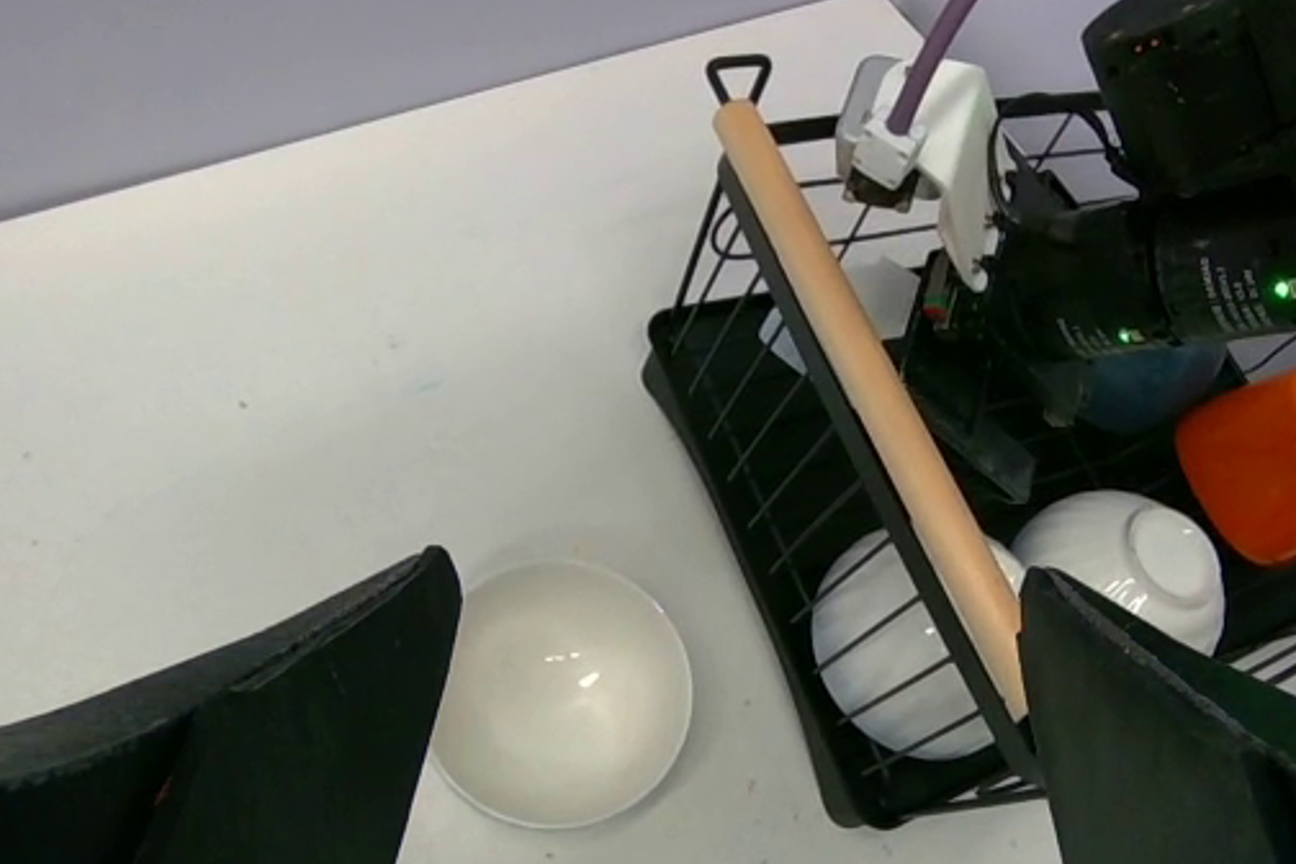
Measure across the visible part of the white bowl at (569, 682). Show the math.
True size ≈ 11.3 cm
Opposite edges: (539, 825), (598, 570)
Size in pixels = √((598 − 539)² + (825 − 570)²) = 262 px
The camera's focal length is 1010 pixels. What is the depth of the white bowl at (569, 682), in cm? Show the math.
Distance = focal length × true size / size in pixels = 1010 × 11.3 / 262 = 43.6 cm
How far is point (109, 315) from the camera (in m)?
0.501
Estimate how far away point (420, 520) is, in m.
0.510
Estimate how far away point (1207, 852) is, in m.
0.083
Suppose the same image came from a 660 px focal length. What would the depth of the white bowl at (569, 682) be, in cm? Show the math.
Distance = focal length × true size / size in pixels = 660 × 11.3 / 262 = 28.5 cm
